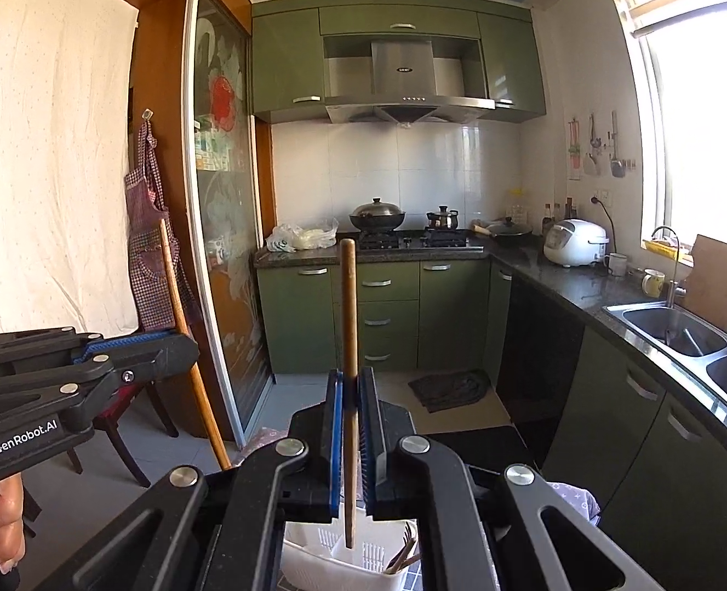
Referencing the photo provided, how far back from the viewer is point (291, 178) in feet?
6.914

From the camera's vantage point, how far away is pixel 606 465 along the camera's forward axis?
698 millimetres

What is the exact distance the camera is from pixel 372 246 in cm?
186.9

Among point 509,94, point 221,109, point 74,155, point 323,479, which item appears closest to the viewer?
point 323,479

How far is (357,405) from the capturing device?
4.47 inches

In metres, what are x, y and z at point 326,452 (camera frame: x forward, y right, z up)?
(0.079, -0.009, -0.040)

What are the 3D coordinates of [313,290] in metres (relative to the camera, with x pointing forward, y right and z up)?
(1.789, -0.265, 0.028)

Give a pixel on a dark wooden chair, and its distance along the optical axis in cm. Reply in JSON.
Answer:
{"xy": [122, 453], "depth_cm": 104.0}

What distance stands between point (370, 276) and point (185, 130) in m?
1.138

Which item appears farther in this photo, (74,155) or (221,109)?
(221,109)

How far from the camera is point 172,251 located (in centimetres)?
112.2

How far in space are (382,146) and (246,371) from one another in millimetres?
1606

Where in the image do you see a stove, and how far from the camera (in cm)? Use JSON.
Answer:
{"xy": [413, 240], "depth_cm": 193.7}

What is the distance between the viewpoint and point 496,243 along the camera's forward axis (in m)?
1.849

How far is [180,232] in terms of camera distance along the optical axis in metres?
1.126

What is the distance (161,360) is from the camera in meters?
0.125

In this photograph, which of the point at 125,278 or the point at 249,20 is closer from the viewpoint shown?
the point at 125,278

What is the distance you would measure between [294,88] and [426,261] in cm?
120.6

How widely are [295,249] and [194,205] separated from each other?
872mm
